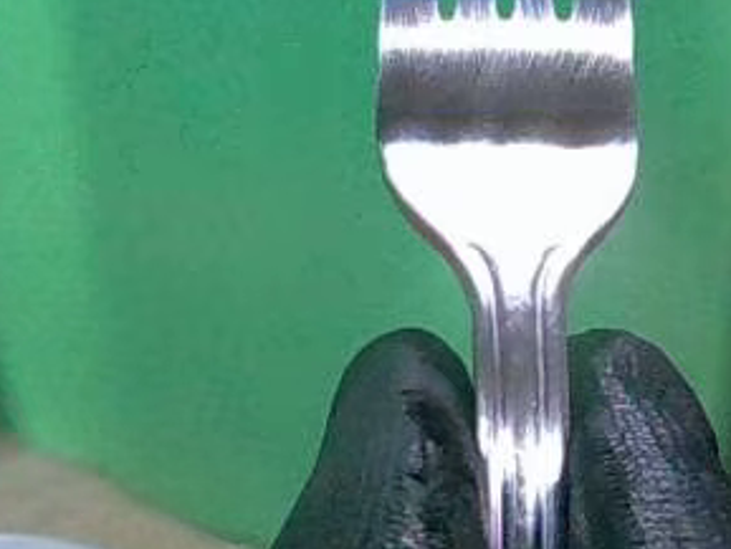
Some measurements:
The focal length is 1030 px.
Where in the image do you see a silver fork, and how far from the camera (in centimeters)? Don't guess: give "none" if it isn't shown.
(509, 84), 11.0 centimeters
